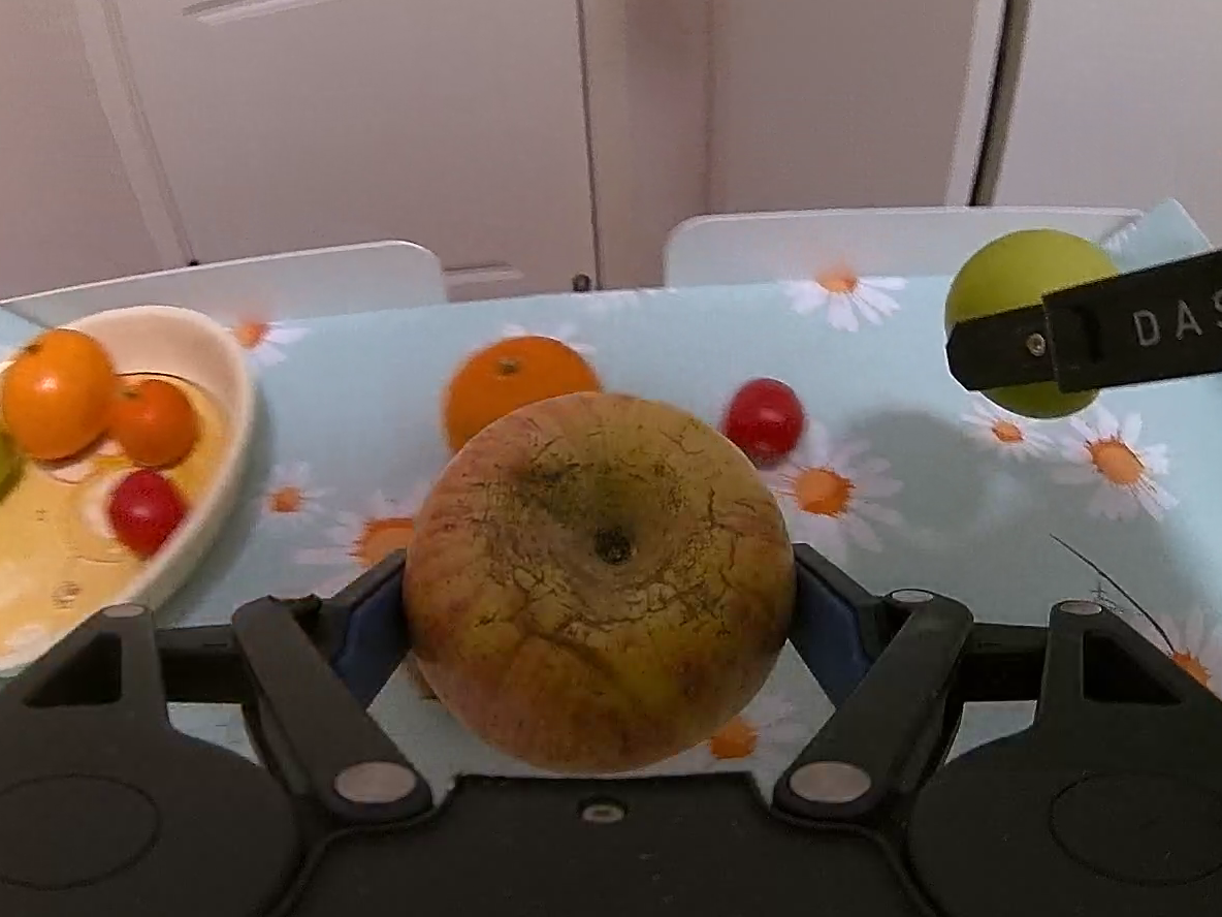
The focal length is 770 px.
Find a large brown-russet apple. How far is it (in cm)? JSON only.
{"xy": [601, 590], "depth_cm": 11.5}
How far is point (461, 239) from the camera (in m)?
1.337
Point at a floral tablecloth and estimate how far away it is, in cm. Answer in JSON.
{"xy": [1029, 523], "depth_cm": 25.3}
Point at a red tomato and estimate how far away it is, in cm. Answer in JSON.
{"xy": [763, 416], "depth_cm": 27.2}
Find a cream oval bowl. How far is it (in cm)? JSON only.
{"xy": [220, 486], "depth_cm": 23.9}
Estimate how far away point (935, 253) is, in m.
0.357
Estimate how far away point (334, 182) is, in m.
1.242
